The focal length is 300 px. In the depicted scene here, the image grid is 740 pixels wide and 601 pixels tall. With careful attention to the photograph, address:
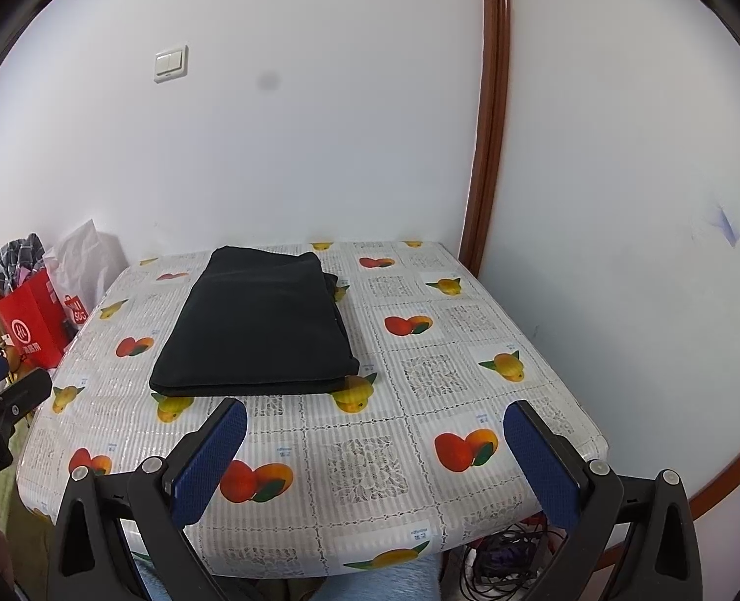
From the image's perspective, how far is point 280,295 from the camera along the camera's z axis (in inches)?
17.89

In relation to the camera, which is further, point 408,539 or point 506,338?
point 506,338

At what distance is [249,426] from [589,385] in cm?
60.9

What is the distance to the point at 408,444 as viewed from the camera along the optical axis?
318mm

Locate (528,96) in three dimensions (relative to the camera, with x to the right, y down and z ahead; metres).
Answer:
(0.382, -0.505, 0.535)

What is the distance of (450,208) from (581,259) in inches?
16.54

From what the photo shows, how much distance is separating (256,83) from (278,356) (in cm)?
62.6

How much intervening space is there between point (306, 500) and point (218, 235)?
68.5cm

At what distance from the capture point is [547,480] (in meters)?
0.071

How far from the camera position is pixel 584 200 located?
459mm

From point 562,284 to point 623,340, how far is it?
193mm

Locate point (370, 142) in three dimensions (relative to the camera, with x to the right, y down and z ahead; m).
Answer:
(0.001, -0.396, 0.680)

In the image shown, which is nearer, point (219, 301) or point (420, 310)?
point (219, 301)

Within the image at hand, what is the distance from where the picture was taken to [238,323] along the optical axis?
0.401m

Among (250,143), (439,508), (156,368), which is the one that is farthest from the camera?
(250,143)

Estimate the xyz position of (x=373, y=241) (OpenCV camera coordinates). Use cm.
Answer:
(1.1, -16.0, 81.3)

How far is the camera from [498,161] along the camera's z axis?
702 millimetres

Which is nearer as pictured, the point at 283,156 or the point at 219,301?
the point at 219,301

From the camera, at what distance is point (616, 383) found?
405mm

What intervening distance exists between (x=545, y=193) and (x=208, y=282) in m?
0.715

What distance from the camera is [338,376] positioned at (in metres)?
0.356

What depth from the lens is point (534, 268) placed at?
0.633 m

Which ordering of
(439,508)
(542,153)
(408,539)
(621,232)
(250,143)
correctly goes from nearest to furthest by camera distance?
(408,539), (439,508), (621,232), (542,153), (250,143)
